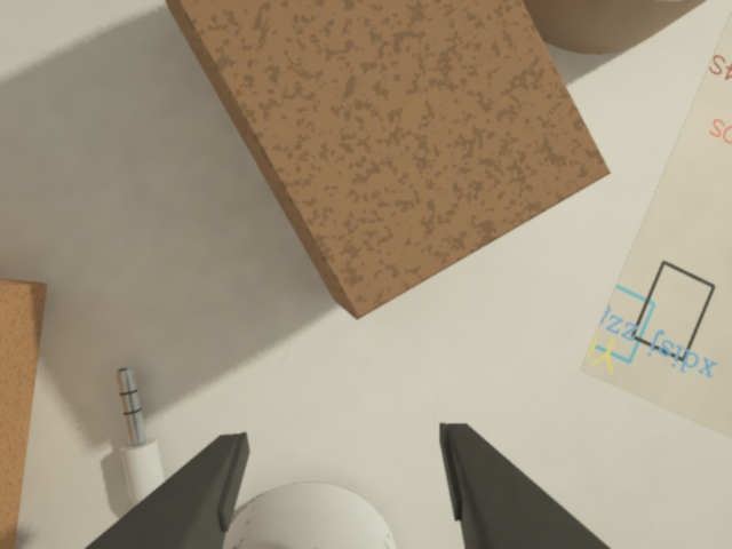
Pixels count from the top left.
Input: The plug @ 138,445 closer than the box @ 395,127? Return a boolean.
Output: False
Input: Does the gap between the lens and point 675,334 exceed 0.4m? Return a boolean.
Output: False
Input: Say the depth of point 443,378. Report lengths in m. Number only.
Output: 0.232
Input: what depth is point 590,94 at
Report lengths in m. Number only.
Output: 0.239
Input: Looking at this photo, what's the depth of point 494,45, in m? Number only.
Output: 0.141
